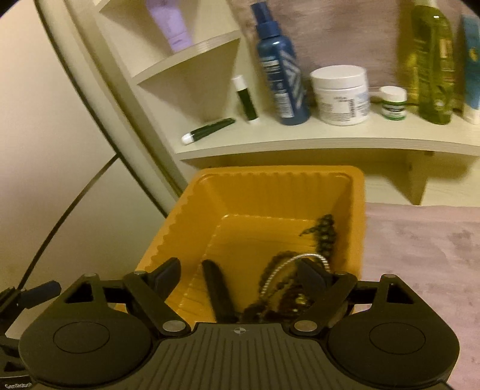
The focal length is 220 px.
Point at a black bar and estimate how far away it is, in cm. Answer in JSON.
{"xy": [217, 295], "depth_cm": 21.6}
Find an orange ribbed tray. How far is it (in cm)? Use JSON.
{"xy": [357, 210], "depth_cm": 17.7}
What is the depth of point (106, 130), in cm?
39.8
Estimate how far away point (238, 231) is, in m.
0.289
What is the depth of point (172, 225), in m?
0.251
